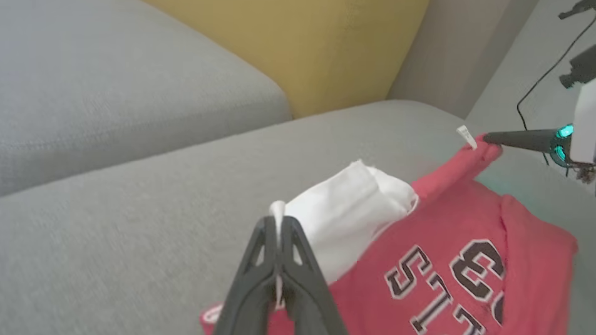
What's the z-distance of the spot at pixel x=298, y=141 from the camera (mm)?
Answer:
about 431 millimetres
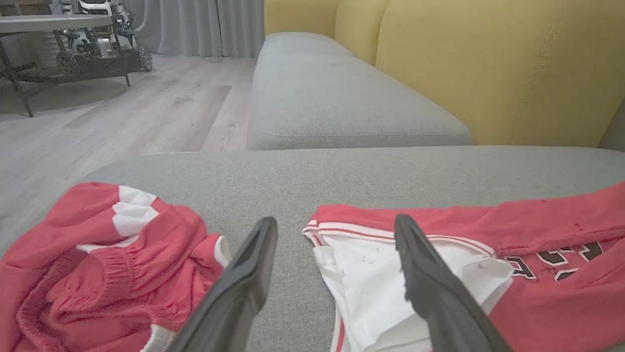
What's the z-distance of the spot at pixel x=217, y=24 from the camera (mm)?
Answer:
about 3503 millimetres
